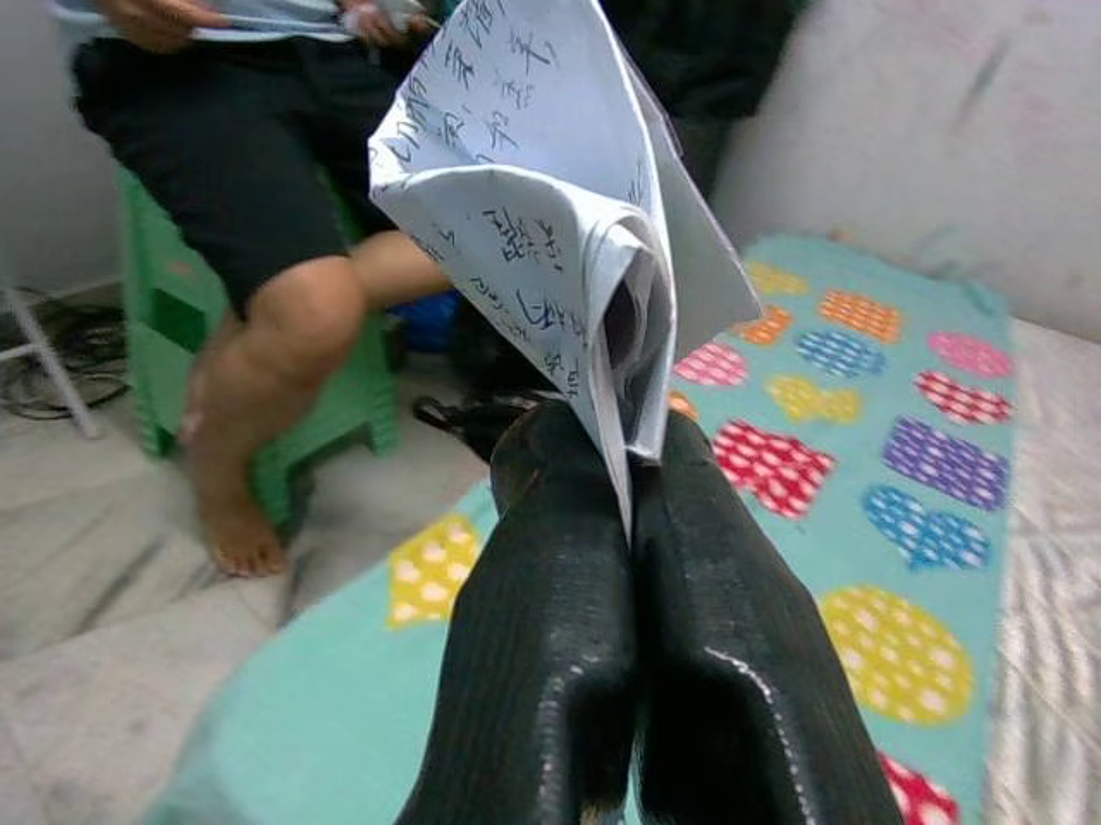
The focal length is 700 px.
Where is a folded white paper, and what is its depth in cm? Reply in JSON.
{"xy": [535, 191], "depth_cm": 8.5}
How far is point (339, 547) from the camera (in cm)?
106.0
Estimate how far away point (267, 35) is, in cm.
84.5
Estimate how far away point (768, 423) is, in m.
0.81
